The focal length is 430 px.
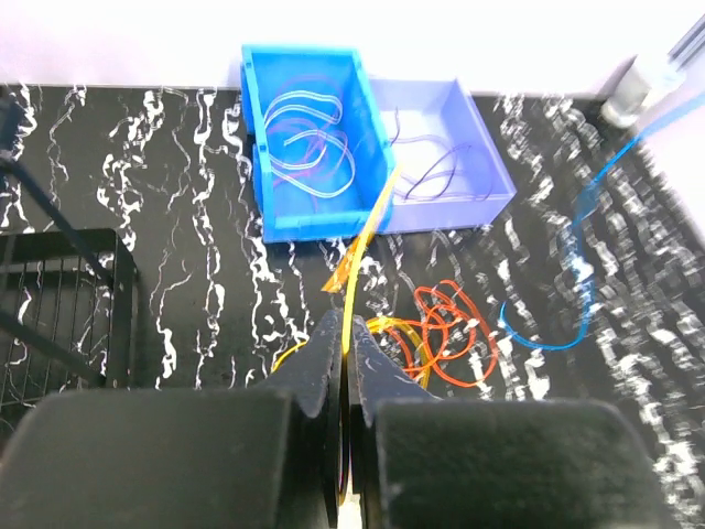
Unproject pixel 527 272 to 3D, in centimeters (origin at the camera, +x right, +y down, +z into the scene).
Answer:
(23.9, 0.6, 59.1)

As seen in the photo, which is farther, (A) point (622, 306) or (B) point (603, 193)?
(B) point (603, 193)

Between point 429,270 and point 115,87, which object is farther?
point 115,87

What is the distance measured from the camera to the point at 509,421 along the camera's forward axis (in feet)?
0.122

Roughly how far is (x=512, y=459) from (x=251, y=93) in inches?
20.62

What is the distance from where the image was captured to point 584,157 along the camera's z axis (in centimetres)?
73.3

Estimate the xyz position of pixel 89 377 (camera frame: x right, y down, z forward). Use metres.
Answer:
(-0.209, 0.086, 0.337)

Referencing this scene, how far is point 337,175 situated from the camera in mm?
600

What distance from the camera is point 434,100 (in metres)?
0.676

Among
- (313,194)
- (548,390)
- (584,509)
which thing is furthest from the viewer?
(313,194)

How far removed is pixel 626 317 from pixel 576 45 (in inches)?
17.79

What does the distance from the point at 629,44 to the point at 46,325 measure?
0.944 m

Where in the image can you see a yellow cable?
(355, 258)

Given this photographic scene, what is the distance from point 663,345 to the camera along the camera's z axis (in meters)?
0.580

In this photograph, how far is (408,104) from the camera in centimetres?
66.8

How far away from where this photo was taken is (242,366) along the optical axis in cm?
45.8

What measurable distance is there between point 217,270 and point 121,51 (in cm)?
32.8

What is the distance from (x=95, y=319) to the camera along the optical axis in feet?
1.478
